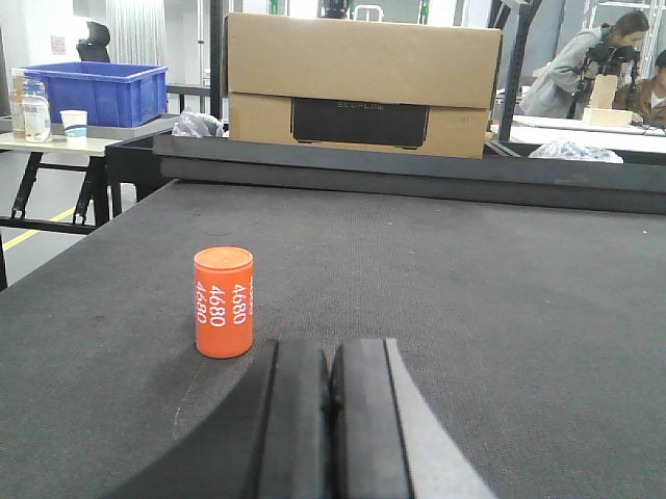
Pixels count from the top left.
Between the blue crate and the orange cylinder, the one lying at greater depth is the blue crate.
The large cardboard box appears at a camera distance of 900 mm.
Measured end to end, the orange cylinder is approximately 90 mm.
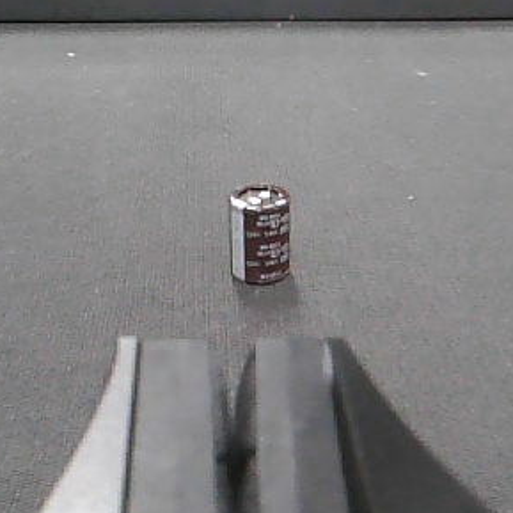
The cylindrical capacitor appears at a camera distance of 419 mm.
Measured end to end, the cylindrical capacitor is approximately 49 mm.
